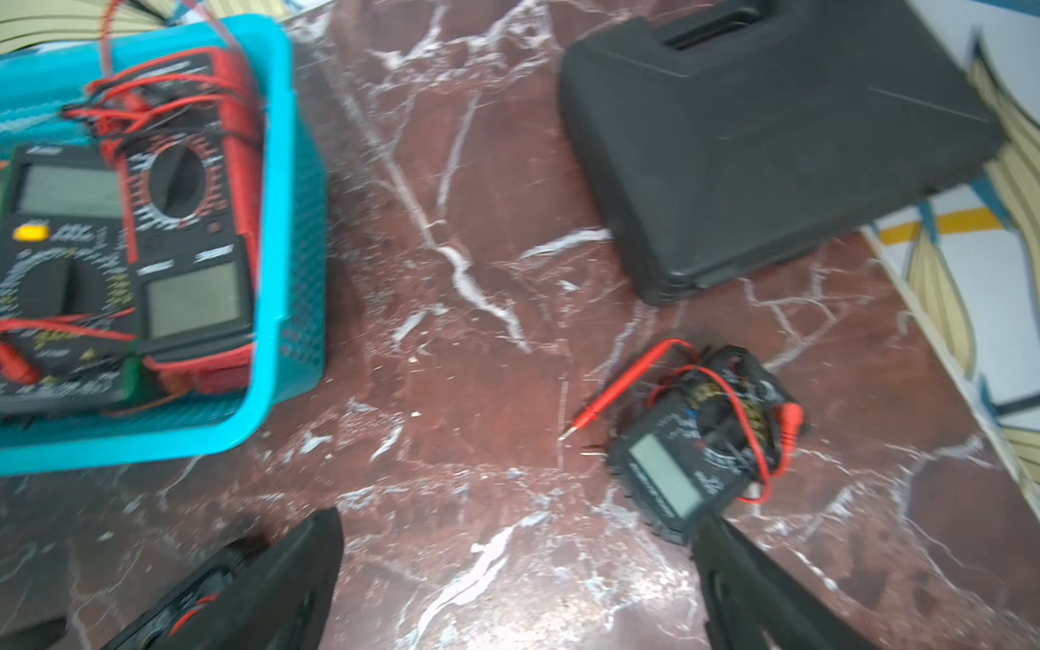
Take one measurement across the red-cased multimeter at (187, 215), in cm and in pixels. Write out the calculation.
Actual size ~ 18.9 cm
Edges: (184, 51), (191, 371)
Size in pixels = sqrt((191 - 184)**2 + (371 - 51)**2) = 320 px
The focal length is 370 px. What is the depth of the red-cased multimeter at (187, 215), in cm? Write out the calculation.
Distance from the camera = focal length * actual size / size in pixels = 370 * 18.9 / 320 = 21.9 cm
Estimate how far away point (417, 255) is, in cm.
31.4
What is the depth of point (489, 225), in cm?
31.3
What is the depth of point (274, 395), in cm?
19.3
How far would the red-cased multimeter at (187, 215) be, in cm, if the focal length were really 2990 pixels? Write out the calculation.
Distance from the camera = focal length * actual size / size in pixels = 2990 * 18.9 / 320 = 176.6 cm
